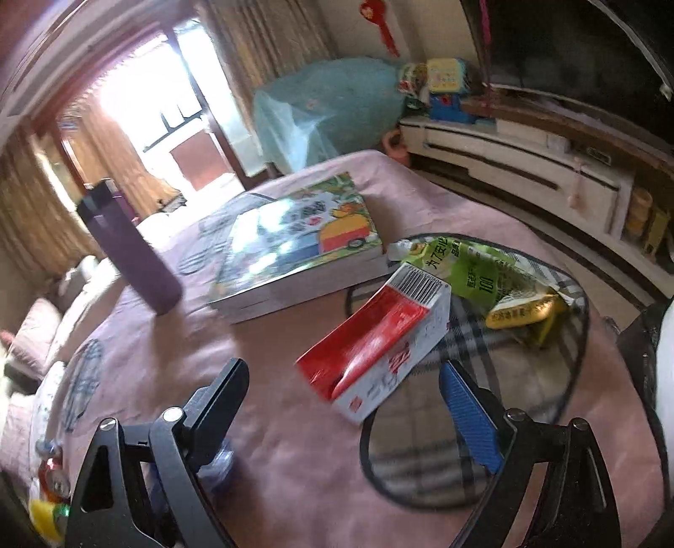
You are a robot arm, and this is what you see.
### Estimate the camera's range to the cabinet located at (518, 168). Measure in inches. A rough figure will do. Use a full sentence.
In this image, the depth of the cabinet located at (518, 168) is roughly 30 inches.

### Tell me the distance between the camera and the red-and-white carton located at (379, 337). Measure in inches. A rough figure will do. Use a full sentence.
Relative to the camera, the red-and-white carton located at (379, 337) sits at a depth of 5 inches.

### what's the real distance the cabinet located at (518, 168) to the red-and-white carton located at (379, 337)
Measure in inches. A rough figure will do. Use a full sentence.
Going straight from the cabinet located at (518, 168) to the red-and-white carton located at (379, 337) covers 41 inches.

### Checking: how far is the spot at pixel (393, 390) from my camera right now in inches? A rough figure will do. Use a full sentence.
From the viewpoint of this photo, the spot at pixel (393, 390) is 6 inches away.

